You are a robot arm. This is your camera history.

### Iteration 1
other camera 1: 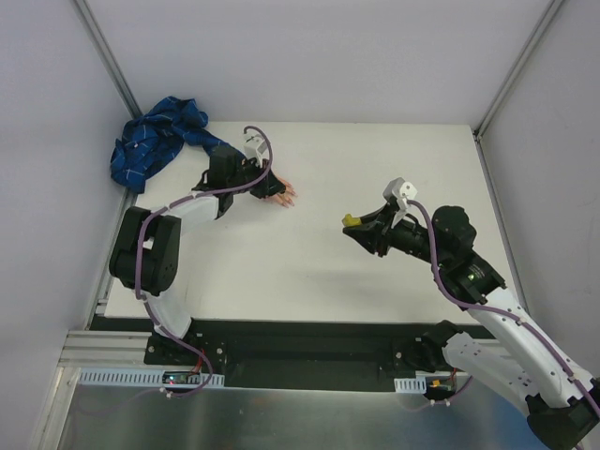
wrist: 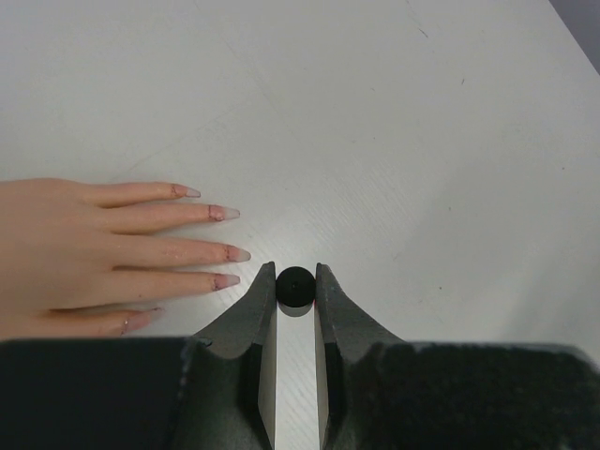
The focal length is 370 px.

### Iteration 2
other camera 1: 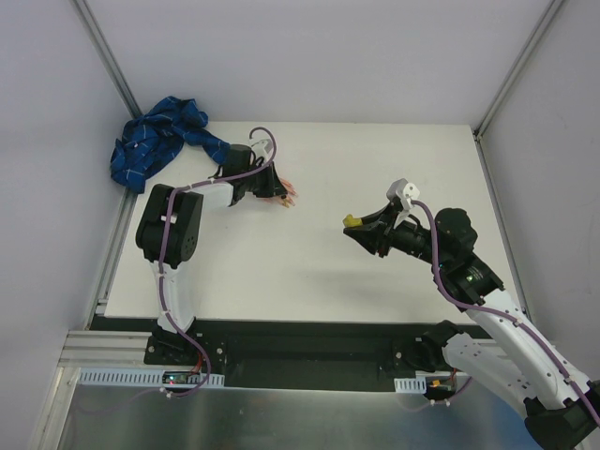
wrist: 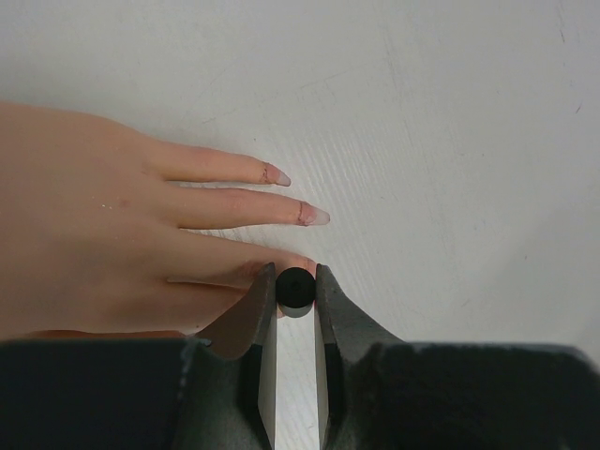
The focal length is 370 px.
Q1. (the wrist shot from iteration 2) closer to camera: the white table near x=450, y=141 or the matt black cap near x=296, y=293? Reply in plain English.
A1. Should be the matt black cap.

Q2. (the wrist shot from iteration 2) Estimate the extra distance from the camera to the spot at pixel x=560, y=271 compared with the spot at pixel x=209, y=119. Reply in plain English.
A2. by 17.2 centimeters

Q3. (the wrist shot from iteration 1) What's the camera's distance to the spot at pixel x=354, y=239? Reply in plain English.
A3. The spot at pixel x=354, y=239 sits about 29.8 centimeters away.

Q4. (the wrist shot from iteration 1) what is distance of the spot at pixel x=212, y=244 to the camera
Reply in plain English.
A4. Roughly 23.2 centimeters from the viewpoint.

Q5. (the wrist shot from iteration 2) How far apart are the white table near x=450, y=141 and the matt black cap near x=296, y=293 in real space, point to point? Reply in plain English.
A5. approx 17.3 centimeters

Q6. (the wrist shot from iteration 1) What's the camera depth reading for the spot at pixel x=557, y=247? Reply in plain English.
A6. Its depth is about 40.7 centimeters.

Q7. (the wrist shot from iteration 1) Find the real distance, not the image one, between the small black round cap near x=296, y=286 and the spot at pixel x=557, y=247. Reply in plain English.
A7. Around 39.5 centimeters.

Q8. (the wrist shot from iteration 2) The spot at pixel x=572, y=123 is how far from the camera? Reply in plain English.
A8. Looks like 33.7 centimeters.

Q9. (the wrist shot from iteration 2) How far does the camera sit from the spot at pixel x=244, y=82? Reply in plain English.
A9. 17.0 centimeters or so.

